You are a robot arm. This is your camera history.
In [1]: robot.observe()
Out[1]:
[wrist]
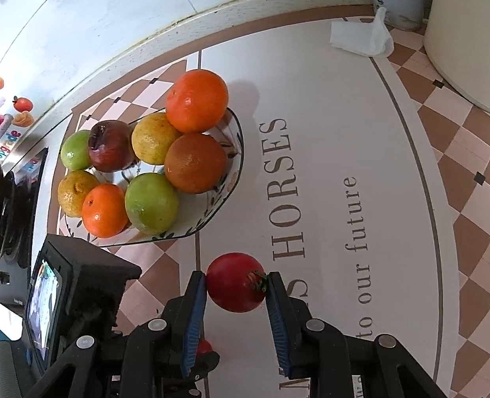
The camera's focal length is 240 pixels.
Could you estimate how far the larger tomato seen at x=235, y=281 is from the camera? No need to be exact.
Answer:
11 cm
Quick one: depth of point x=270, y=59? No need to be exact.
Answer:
28 cm
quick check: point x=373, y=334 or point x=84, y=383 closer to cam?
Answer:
point x=84, y=383
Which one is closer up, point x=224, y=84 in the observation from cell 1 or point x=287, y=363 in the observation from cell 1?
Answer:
point x=287, y=363 in the observation from cell 1
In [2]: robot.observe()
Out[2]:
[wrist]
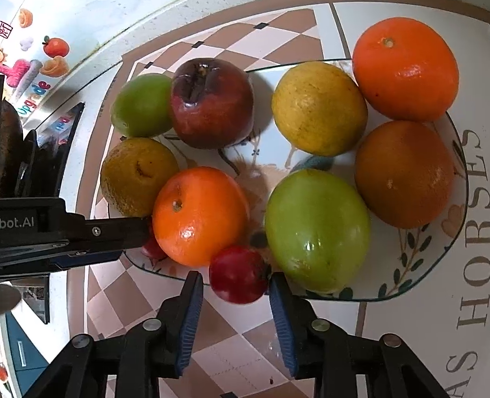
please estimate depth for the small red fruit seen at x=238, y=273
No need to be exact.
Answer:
11 cm
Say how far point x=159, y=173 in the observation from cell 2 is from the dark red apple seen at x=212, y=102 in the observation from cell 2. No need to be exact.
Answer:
6 cm
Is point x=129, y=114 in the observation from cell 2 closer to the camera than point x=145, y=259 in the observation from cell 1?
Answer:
yes
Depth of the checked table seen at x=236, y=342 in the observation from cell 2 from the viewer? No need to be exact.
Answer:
15 cm
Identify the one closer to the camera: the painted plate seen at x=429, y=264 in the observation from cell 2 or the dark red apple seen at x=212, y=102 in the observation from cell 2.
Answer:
the painted plate
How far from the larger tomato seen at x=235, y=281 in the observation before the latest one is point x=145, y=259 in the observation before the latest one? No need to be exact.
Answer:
18 cm
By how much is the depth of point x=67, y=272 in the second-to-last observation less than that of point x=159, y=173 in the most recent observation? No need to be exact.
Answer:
8 cm
